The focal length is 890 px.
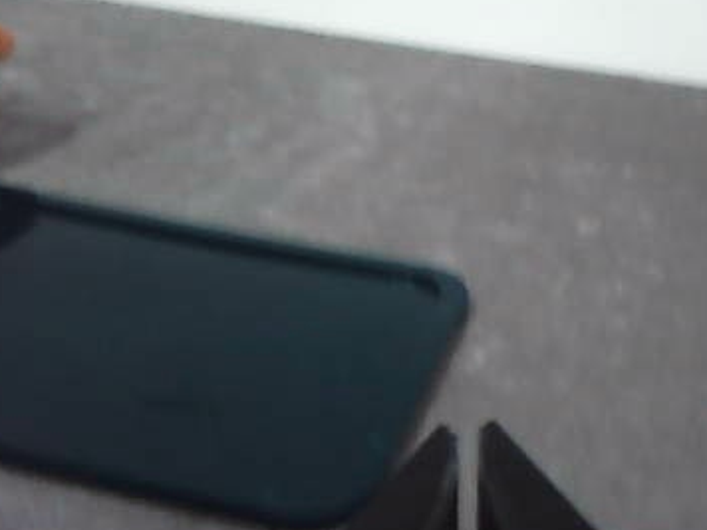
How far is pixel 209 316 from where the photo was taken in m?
0.38

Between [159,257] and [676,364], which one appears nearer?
[676,364]

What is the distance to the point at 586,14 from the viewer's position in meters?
0.68

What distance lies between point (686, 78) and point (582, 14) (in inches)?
3.77

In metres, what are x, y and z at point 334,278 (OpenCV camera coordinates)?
(-0.008, 0.006, 0.411)

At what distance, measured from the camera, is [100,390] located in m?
0.34

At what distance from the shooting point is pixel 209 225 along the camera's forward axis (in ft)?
1.51

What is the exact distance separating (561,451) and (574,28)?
45.9cm

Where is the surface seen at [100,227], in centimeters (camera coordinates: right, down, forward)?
(-12.1, -1.9, 45.2)

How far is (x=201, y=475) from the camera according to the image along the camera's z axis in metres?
0.30

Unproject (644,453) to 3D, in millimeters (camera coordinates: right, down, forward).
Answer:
(105, 69, 317)

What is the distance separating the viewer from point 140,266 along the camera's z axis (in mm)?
420

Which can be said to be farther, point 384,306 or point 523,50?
point 523,50

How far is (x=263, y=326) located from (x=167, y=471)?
0.09m

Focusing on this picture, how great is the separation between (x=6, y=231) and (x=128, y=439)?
0.560ft

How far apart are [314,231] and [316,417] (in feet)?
0.49

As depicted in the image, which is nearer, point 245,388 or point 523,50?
point 245,388

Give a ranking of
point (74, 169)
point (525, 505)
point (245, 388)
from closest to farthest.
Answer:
point (525, 505) → point (245, 388) → point (74, 169)

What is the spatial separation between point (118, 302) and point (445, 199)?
0.19 m

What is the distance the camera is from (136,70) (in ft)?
2.15

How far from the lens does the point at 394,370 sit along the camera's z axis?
353 millimetres

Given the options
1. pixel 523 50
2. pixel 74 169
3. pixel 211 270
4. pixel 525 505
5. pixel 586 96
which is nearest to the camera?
pixel 525 505

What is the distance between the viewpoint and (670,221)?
0.47 m
